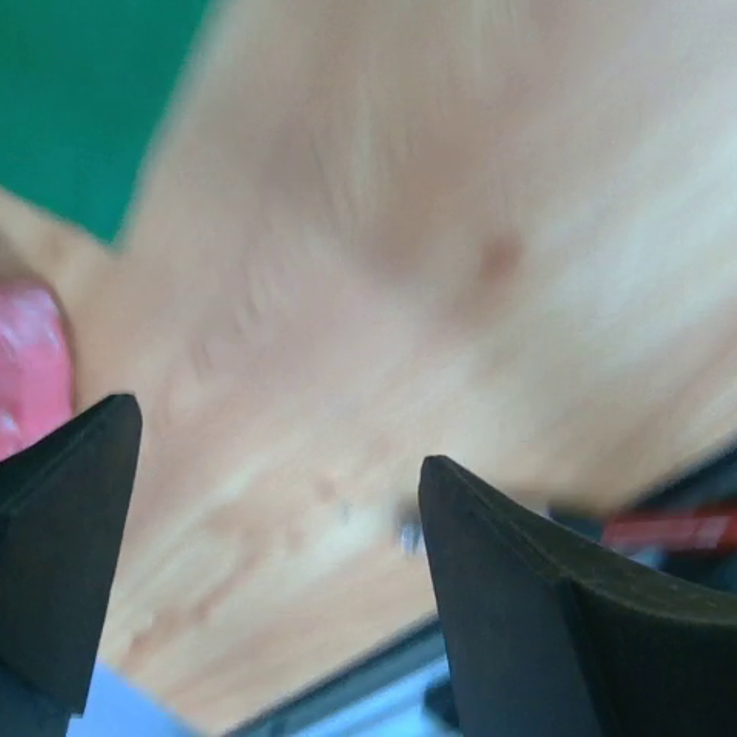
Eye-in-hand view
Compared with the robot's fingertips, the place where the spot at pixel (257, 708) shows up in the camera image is lower.
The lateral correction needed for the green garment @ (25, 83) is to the left.
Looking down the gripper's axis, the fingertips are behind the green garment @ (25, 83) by 0.16 meters.
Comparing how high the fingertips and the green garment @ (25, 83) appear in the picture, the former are lower.
